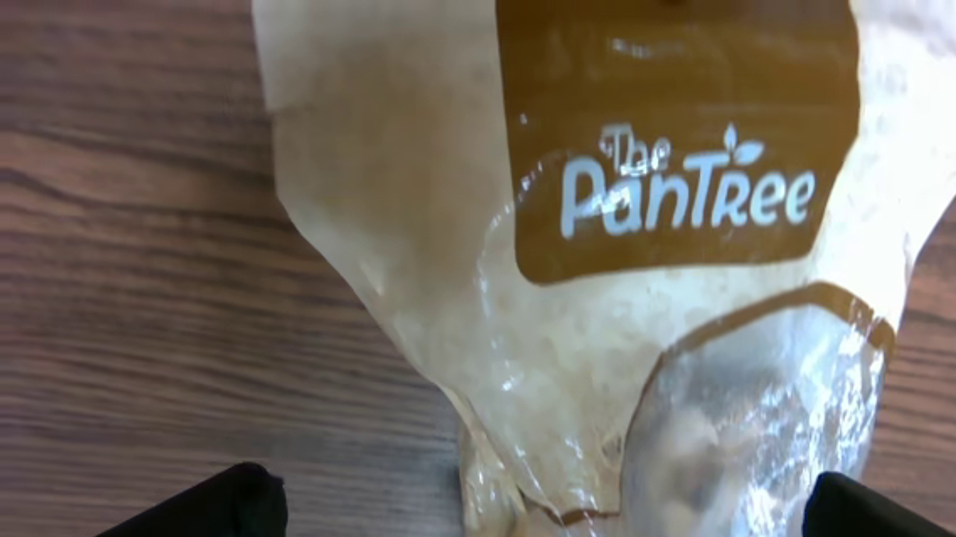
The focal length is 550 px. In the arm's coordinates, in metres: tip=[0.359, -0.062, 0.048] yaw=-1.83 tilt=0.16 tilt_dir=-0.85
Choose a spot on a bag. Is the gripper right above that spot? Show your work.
Bag: pixel (618, 191)
Spot straight below the gripper: (518, 362)
Error right in the picture ≈ 0.014 m
Error up in the picture ≈ 0.051 m
Picture right, in the arm's axes = (cos(yaw), sin(yaw)) = (cos(-1.83), sin(-1.83)) = (-0.256, -0.967)
Picture up, in the arm's axes = (-sin(yaw), cos(yaw)) = (0.967, -0.256)
Move = error right · picture right + error up · picture up = 0.014 · (-0.256, -0.967) + 0.051 · (0.967, -0.256) = (0.046, -0.027) m
Goal = tip + move = (0.359, -0.062) + (0.046, -0.027) = (0.405, -0.089) m
Length of the move = √(0.046² + (-0.027)²) = 0.053 m
Lined up (within 0.02 m)? 0.053 ≥ 0.02, so no
